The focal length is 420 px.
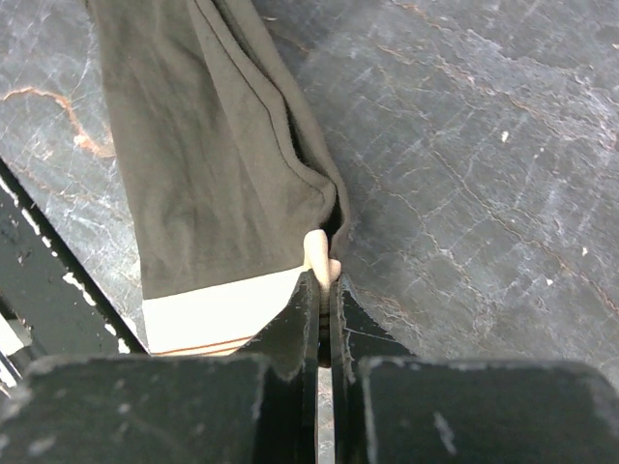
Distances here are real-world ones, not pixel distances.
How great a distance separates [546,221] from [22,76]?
30.3cm

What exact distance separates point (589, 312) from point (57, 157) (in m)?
0.302

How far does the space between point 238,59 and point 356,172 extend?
0.081 m

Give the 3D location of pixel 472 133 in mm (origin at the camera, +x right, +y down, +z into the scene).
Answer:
(87, -52, 217)

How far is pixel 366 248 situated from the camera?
0.727 ft

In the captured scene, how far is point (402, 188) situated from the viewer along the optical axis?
0.221 m

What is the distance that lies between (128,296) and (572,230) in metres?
0.241

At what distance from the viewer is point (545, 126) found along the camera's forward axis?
0.698ft

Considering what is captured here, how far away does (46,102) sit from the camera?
0.246 metres

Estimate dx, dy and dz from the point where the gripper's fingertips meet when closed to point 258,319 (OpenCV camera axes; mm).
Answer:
(-31, 25, 54)

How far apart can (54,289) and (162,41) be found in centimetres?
15.0

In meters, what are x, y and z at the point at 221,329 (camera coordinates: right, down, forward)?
(-0.043, 0.048, 0.210)

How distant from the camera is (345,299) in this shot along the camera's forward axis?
113 millimetres

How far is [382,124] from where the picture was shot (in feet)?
0.731

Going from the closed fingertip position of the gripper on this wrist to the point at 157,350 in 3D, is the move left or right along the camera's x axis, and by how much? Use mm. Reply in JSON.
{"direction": "left", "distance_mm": 83}

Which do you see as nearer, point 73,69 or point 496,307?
point 496,307

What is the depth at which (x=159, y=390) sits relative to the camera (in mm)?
33

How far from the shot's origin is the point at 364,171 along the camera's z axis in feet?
0.733

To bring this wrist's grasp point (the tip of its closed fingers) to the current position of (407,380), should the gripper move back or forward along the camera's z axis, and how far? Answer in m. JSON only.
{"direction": "back", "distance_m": 0.117}

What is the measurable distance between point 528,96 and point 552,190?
52 mm

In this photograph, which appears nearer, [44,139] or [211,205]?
[211,205]

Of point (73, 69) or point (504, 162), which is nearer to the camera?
point (504, 162)

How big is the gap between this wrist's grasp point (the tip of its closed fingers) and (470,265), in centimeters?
10.2

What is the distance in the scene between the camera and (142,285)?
8.81 inches

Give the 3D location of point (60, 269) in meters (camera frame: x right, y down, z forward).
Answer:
(-0.140, 0.021, 0.242)
